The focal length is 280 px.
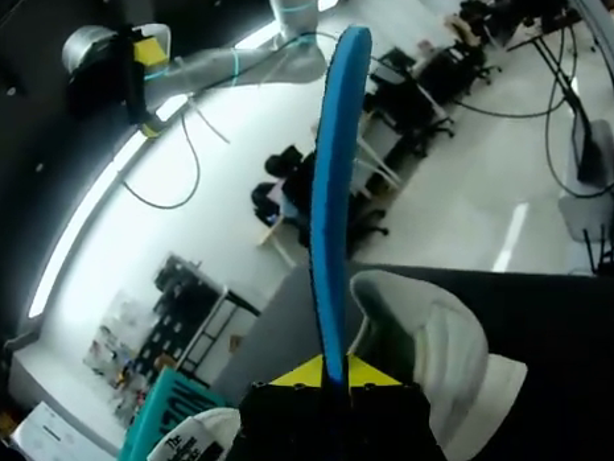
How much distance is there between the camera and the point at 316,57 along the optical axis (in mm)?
654

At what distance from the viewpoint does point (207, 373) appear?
2792mm

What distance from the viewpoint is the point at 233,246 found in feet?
9.916

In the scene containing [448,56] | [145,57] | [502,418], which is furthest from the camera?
[448,56]

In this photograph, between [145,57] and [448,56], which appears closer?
[145,57]

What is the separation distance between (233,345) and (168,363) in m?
0.697

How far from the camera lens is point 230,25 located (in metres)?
2.810

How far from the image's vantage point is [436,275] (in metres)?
0.273

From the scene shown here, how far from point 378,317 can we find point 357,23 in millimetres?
5138

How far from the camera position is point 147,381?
8.127 feet

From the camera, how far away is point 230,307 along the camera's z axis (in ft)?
9.538

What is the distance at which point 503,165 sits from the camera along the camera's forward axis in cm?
150.9

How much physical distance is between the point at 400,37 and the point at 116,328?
5.905 m

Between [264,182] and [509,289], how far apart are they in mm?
3059

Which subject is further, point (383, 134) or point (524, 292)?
point (383, 134)

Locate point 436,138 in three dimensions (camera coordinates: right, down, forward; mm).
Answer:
(1483, -1115, 2898)

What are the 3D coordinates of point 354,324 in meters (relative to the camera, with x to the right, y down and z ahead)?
(0.059, 0.119, 0.338)
